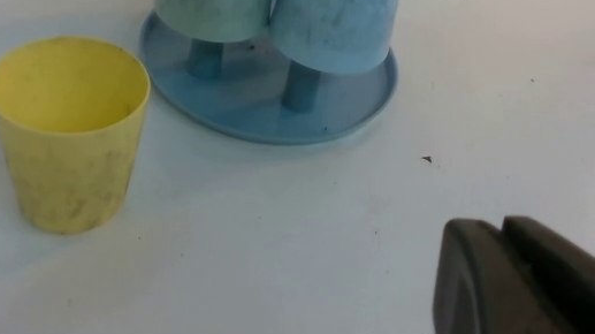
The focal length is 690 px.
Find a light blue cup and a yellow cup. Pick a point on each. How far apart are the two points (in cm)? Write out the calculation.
Light blue cup: at (333, 17), depth ≈ 39.6 cm
Yellow cup: at (67, 95), depth ≈ 38.0 cm
Difference across the image ≈ 15.4 cm
Depth difference = 39.6 - 38.0 = 1.6 cm
Distance = sqrt(difference across the image^2 + depth difference^2) = sqrt(15.4^2 + 1.6^2) = 15.5 cm
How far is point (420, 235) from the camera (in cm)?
40.1
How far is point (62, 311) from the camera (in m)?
0.336
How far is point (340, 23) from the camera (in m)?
0.397
